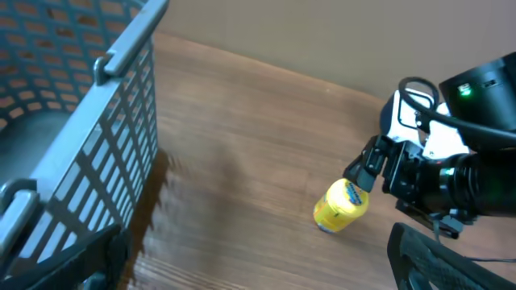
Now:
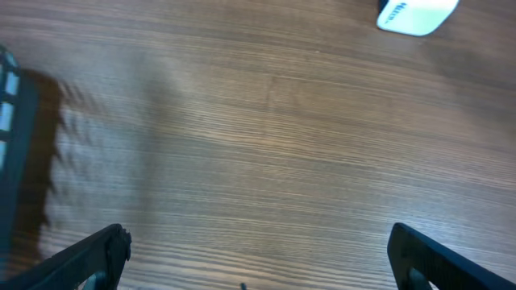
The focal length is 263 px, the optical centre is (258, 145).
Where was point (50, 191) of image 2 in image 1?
[149, 227]
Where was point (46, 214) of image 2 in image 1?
[143, 244]
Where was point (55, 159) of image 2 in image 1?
[157, 205]
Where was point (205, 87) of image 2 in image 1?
[263, 173]
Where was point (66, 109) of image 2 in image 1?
[170, 174]
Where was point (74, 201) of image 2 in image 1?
[164, 238]
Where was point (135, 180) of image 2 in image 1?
[209, 230]
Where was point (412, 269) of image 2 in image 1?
on the gripper
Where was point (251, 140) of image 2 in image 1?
[293, 213]
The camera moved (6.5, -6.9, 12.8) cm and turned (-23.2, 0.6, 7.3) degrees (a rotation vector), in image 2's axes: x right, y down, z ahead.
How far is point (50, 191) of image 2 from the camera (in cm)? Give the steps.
Same point in image 1: (149, 227)
Lens distortion: small
Without the rotation = (149, 227) rotated by (23.2, -0.6, -7.3) degrees = (155, 131)
Parallax in x = 155 - 50 = 105 px
Pixels from centre = 155 - 258 = -103 px
Depth = (focal length * move right - pixels from centre * move ahead) / parallax = (263 * 6.5 - (-103) * 12.8) / 105 = (1709.5 - (-1318.4)) / 105 = 3027.9 / 105 = 28.8 cm
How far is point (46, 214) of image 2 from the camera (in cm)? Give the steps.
Same point in image 1: (143, 244)
Lens distortion: small
Without the rotation = (143, 244) rotated by (23.2, -0.6, -7.3) degrees = (154, 146)
Parallax in x = 154 - 46 = 108 px
Pixels from centre = 154 - 258 = -104 px
Depth = (focal length * move right - pixels from centre * move ahead) / parallax = (263 * 6.5 - (-104) * 12.8) / 108 = (1709.5 - (-1331.2)) / 108 = 3040.7 / 108 = 28.2 cm
